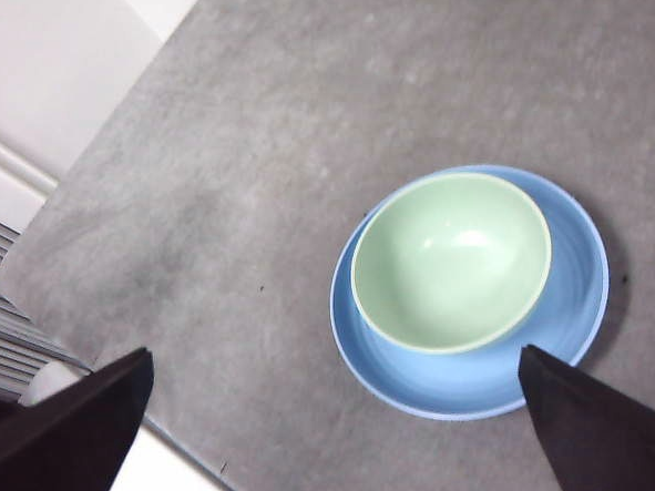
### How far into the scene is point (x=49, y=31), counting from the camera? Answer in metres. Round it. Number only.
1.24

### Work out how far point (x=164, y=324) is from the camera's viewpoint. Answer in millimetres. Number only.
517

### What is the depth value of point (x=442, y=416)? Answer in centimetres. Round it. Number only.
32

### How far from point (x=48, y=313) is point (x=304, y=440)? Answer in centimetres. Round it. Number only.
41

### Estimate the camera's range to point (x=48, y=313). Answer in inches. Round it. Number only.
25

